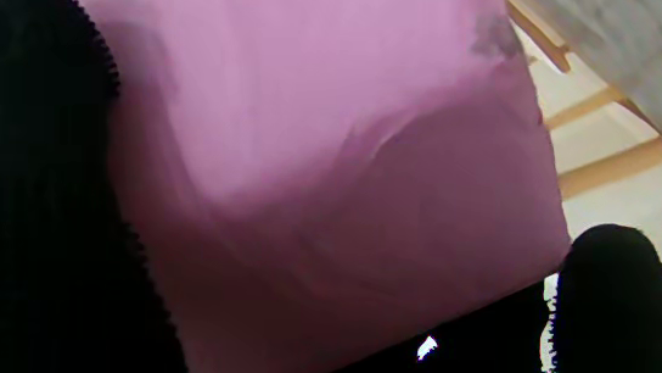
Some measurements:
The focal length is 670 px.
distance camera the spot at pixel (343, 132)
In inches, please.
3.0 in
Distance between the spot at pixel (374, 279) and the spot at pixel (343, 132) please
In inches, please.
0.9 in
Could you work out the distance between the spot at pixel (365, 182) and the spot at pixel (324, 182)? In inches, please.
0.2 in
